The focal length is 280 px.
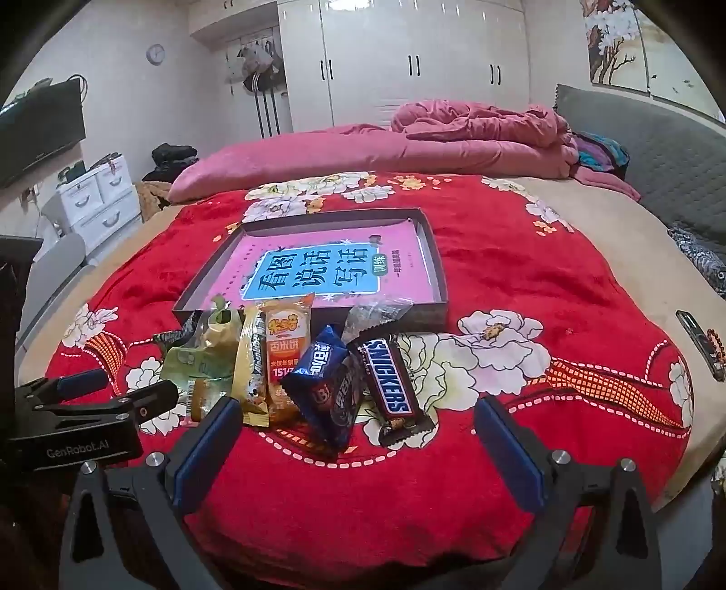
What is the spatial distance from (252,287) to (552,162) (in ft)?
3.625

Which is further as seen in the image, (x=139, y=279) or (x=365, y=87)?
(x=365, y=87)

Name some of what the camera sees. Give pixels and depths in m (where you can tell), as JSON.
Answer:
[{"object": "grey headboard", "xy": [671, 159]}, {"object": "orange rice-cracker packet", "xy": [285, 350], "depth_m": 0.205}, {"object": "blue packet", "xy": [322, 376], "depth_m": 0.162}, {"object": "rolled pink duvet", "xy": [408, 149], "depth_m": 0.668}, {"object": "shallow dark tray", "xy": [437, 281]}]

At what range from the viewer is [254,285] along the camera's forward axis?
1.128 feet

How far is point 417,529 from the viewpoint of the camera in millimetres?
134

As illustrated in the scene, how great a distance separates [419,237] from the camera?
0.384 m

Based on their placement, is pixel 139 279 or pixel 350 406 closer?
pixel 350 406

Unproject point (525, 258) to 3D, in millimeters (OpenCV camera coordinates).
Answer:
(220, -79, 317)

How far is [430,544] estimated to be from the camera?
12.5 centimetres

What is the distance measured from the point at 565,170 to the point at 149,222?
1577 millimetres

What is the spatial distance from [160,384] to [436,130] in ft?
2.861

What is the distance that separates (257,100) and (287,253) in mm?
3401

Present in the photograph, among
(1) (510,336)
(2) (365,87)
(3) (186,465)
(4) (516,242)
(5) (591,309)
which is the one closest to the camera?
(3) (186,465)

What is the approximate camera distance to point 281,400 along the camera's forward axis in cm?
19.1

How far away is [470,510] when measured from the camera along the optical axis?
0.137 m

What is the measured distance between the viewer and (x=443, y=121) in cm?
82.5

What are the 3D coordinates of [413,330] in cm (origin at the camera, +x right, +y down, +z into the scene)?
(5.1, 1.2, 26.5)

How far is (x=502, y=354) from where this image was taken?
0.706 feet
